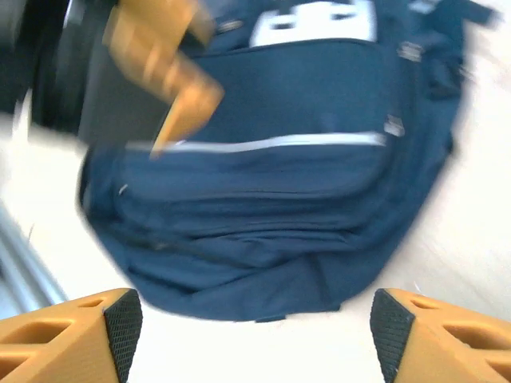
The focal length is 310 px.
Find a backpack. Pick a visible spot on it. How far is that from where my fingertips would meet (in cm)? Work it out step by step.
Where the fingertips would meet: pixel (260, 309), depth ≈ 9.4 cm
Backpack: pixel (265, 219), depth ≈ 24.3 cm
Forward = object depth − fingertip depth = 24.3 − 9.4 = 14.9 cm
Right of the fingertips ≈ 0.6 cm
Down from the fingertips ≈ -1.4 cm
Total distance = √(forward² + right² + down²) = √(14.9² + 0.6² + (-1.4)²) = 15.0 cm
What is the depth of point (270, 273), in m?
0.233
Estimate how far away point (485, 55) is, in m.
0.334
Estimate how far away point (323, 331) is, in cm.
25.6
